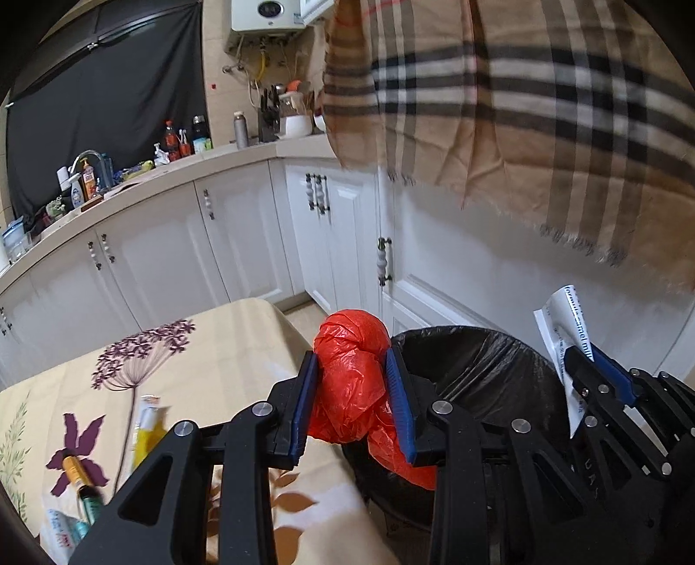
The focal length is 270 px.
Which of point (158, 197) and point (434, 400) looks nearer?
point (434, 400)

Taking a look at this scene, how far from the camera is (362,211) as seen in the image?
2.012 feet

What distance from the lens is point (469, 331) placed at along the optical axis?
1.115 feet

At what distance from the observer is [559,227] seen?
20.8cm

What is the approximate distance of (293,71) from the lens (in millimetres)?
1110

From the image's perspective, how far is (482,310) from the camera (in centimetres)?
40.9

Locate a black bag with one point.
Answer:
[469, 361]

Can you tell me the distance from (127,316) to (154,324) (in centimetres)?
13.5

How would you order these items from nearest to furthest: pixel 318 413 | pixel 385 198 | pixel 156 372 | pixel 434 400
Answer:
pixel 434 400
pixel 318 413
pixel 156 372
pixel 385 198

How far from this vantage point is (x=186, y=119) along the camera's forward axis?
40.54 inches

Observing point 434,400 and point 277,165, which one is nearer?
point 434,400

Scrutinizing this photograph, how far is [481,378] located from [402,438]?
315 millimetres

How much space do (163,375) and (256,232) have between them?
877 millimetres

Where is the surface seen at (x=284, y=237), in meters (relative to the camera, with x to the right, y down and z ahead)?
(-0.282, -0.232, 1.089)

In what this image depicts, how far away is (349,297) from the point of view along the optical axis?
33.69 inches

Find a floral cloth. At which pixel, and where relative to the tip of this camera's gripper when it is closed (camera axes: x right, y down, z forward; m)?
(209, 343), offset (-0.151, 0.020, 0.121)

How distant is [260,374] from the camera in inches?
8.50

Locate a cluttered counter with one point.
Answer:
[130,174]

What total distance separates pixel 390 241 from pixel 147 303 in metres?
0.967

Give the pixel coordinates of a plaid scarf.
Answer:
[543,100]

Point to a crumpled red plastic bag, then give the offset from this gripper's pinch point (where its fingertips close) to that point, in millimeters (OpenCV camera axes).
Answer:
[352, 348], offset (1, -11, -18)

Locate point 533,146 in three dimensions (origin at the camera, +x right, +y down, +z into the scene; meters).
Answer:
(0.185, -0.147, 0.194)

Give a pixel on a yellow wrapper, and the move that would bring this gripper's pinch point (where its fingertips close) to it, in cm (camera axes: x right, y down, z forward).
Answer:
(146, 430), offset (-15.3, 6.9, 0.4)
